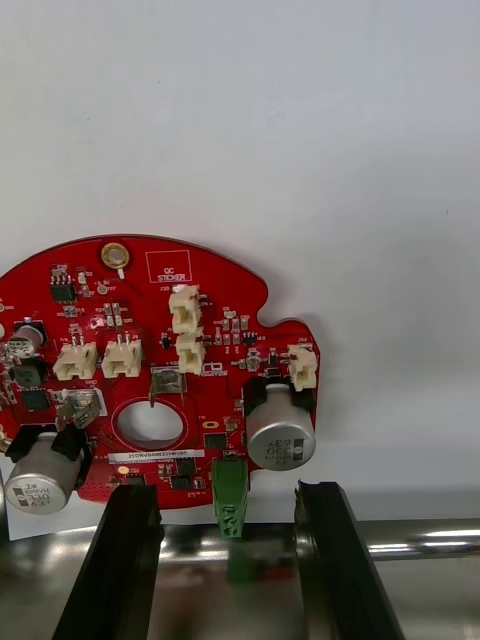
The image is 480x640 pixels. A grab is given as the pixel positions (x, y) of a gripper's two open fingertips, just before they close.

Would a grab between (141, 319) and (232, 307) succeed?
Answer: Yes

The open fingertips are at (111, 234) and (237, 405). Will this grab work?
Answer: No

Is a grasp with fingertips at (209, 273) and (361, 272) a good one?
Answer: No

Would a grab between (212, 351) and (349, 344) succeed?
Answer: No

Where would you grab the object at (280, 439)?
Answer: [[206, 414], [356, 391]]

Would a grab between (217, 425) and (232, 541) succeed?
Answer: No

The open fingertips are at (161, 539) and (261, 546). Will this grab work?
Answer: No

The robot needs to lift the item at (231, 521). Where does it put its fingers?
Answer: [[170, 481], [280, 491]]

